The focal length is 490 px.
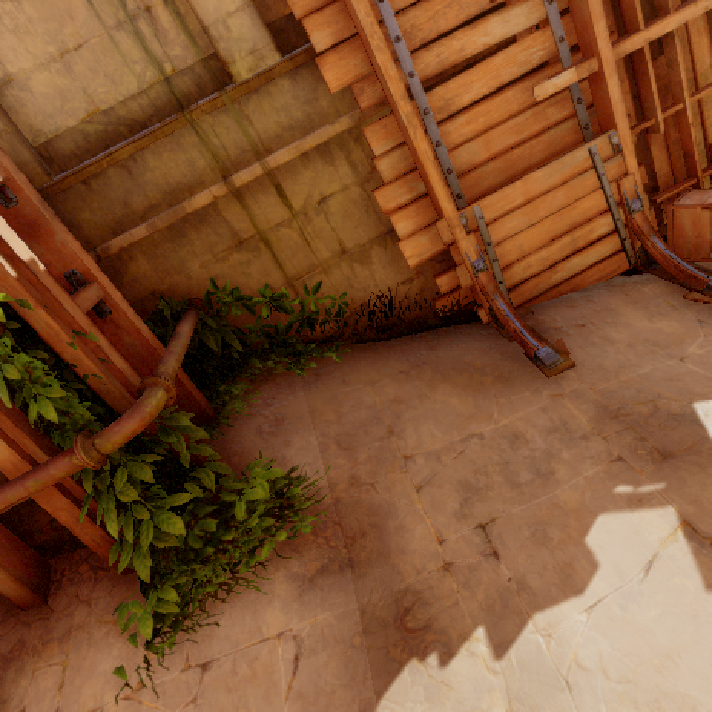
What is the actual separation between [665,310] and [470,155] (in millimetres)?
2532

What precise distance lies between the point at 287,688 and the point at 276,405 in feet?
7.86

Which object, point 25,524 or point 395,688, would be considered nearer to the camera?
point 395,688

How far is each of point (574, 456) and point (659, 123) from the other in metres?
3.86

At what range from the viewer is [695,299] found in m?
4.55

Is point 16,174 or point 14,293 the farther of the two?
point 16,174

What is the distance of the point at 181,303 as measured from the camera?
16.9 feet

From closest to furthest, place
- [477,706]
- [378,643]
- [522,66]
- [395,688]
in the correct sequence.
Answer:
[477,706], [395,688], [378,643], [522,66]

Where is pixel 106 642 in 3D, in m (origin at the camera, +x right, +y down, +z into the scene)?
(-1.65, 1.91, 3.58)

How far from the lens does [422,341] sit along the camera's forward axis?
544 centimetres

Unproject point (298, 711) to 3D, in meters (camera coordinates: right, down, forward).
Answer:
(-0.30, 1.97, 2.88)

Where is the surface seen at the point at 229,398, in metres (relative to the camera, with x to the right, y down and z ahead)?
(-1.23, 0.41, 5.05)

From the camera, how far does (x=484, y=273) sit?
510 centimetres

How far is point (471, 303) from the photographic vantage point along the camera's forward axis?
5524 millimetres

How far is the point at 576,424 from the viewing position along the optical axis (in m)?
3.76

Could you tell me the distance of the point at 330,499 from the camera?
13.0 ft

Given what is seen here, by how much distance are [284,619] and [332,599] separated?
320 mm

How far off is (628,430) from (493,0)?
13.2 ft

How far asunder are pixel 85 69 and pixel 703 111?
6.36 m

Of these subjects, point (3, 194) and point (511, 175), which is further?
point (511, 175)

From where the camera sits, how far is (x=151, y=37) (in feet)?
14.5

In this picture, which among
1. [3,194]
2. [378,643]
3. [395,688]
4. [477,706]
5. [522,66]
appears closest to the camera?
[477,706]

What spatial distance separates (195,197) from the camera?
4.82m
